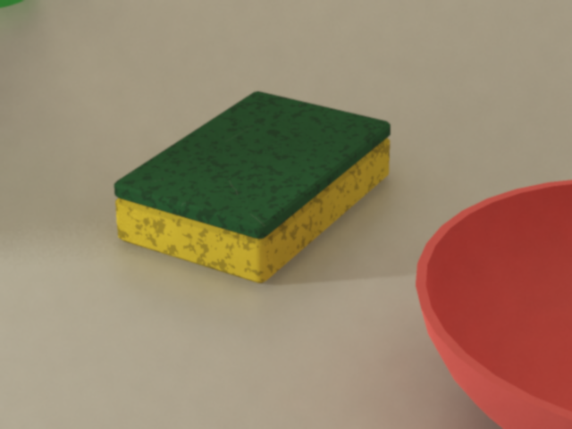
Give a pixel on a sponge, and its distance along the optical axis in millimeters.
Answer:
(253, 184), 473 millimeters

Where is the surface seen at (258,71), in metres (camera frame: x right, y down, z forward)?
(-0.013, -0.069, 0.632)

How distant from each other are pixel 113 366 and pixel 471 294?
0.116m

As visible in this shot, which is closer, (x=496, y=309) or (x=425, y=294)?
(x=425, y=294)

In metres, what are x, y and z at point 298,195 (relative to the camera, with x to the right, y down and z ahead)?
(0.004, -0.007, 0.466)

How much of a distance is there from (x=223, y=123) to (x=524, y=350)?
166 millimetres

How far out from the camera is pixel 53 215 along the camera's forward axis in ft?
1.655

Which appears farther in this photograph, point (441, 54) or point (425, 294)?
point (441, 54)

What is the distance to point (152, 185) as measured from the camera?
0.473m

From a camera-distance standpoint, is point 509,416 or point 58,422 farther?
point 58,422

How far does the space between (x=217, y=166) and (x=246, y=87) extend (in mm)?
135

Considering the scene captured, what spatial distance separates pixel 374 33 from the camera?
0.676 meters

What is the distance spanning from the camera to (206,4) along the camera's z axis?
0.717 m

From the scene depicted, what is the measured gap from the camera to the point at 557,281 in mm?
431

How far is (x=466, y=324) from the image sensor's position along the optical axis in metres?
0.402

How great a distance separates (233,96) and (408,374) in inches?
9.03

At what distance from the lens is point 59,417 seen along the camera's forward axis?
393 mm

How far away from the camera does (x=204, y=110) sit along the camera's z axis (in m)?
0.591
